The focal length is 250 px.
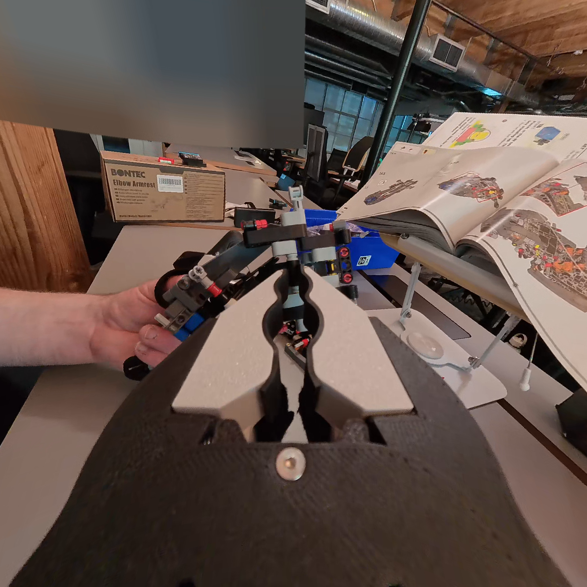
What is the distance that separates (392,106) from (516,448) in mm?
1106

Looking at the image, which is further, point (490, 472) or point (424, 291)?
point (424, 291)

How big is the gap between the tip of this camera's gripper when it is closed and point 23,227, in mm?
679

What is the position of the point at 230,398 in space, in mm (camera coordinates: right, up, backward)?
(-17, -28, -65)

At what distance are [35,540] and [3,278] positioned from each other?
62.9cm

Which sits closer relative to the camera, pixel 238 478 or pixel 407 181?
pixel 238 478

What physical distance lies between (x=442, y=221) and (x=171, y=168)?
2.065 feet

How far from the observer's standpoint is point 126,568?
3.7cm

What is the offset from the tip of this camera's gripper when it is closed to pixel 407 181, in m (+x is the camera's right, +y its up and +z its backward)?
(0.198, 0.181, -0.278)

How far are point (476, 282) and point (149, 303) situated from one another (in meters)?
0.38

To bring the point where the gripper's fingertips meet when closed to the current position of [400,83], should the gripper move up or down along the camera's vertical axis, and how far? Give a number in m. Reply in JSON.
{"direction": "up", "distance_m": 0.756}

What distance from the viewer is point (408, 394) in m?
0.07

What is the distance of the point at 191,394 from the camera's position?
0.07 m

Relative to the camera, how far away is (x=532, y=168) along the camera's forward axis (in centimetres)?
33.1

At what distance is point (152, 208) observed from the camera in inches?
25.58

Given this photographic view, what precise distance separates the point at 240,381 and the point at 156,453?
0.95 inches

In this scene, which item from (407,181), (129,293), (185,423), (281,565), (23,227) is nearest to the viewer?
(281,565)

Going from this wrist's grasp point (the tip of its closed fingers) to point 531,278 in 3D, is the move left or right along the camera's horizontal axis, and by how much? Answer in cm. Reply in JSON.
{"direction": "right", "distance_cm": 25.0}

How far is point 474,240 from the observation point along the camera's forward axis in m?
0.28

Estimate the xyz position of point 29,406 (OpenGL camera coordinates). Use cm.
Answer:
(-26.5, -11.3, -24.7)

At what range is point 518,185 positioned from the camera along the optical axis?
12.86 inches

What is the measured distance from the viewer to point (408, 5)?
3896mm

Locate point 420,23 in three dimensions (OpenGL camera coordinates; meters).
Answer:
(0.422, 0.895, -0.817)

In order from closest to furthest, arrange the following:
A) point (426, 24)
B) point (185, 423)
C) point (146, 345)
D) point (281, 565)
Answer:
1. point (281, 565)
2. point (185, 423)
3. point (146, 345)
4. point (426, 24)

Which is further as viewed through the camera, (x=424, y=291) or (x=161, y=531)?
(x=424, y=291)

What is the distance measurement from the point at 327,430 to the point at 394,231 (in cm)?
30.6

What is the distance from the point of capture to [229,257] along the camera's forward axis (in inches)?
6.54
